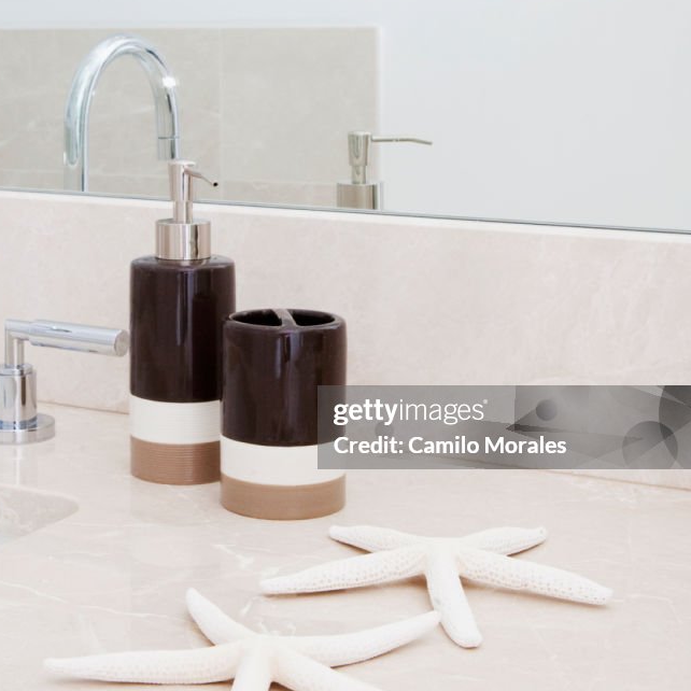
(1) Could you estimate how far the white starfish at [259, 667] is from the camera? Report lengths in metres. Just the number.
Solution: 1.04
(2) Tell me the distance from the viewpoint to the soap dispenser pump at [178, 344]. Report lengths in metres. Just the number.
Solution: 1.29
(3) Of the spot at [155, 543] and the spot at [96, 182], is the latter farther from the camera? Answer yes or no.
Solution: Yes
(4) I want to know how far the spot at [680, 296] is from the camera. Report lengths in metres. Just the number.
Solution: 1.29
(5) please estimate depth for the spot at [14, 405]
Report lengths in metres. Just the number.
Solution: 1.41
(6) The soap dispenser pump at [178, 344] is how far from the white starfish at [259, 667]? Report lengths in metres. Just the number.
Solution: 0.29
